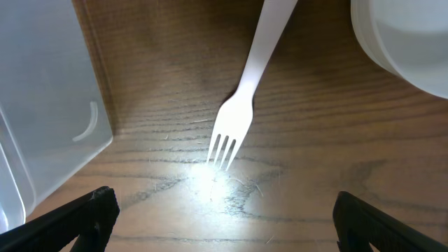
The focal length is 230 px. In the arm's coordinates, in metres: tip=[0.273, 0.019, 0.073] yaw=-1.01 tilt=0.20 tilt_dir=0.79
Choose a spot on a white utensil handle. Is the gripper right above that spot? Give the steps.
White utensil handle: at (269, 30)
Spot straight below the gripper: (227, 143)
Gap right in the picture ≈ 0.027 m
Gap up in the picture ≈ 0.082 m
Picture right, in the arm's axes = (cos(yaw), sin(yaw)) = (cos(-1.01), sin(-1.01)) = (0.532, -0.847)
Picture up, in the arm's axes = (-sin(yaw), cos(yaw)) = (0.847, 0.532)
Move = gap right * picture right + gap up * picture up = 0.027 * (0.532, -0.847) + 0.082 * (0.847, 0.532) = (0.084, 0.021) m
New position = tip + move = (0.273, 0.019) + (0.084, 0.021) = (0.357, 0.040) m
Distance to move = sqrt(0.084^2 + 0.021^2) = 0.087 m
Lined up (within 0.02 m)? 0.087 >= 0.02, so no
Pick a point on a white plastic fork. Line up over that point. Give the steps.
White plastic fork: at (235, 113)
Spot straight below the gripper: (227, 143)
Gap right in the picture ≈ 0.006 m
Gap up in the picture ≈ 0.026 m
Picture right, in the arm's axes = (cos(yaw), sin(yaw)) = (cos(-1.01), sin(-1.01)) = (0.532, -0.847)
Picture up, in the arm's axes = (-sin(yaw), cos(yaw)) = (0.847, 0.532)
Move = gap right * picture right + gap up * picture up = 0.006 * (0.532, -0.847) + 0.026 * (0.847, 0.532) = (0.025, 0.009) m
New position = tip + move = (0.273, 0.019) + (0.025, 0.009) = (0.298, 0.028) m
Distance to move = sqrt(0.025^2 + 0.009^2) = 0.027 m
Lined up already (within 0.02 m)? 0.027 >= 0.02, so no
